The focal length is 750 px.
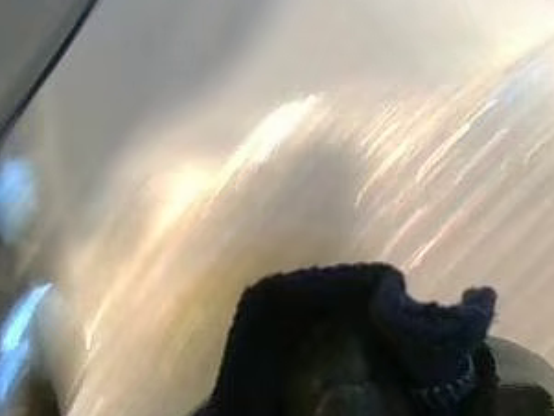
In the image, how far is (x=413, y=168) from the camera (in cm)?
22.8

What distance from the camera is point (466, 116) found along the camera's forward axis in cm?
22.7

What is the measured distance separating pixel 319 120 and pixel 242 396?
164mm

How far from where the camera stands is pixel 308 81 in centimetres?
24.6

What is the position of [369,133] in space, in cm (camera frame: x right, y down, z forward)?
(3.0, -2.3, 23.7)

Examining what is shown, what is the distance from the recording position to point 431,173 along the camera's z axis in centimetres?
22.5

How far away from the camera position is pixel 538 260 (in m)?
0.214

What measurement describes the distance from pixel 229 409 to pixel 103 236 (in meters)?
0.183

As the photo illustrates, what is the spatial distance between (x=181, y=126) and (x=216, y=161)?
0.016 meters

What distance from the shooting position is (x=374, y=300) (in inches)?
3.27

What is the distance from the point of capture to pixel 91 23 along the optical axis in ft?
0.713

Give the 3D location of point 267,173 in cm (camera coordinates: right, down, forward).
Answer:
(-0.2, -1.1, 24.7)

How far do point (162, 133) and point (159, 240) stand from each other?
0.128ft

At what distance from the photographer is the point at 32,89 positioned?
226 mm

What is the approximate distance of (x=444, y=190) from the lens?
22.3 cm

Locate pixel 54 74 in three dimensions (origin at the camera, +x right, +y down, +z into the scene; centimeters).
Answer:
(-6.2, -3.7, 22.4)

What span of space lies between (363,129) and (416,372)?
0.169m

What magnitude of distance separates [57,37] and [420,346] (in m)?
0.171
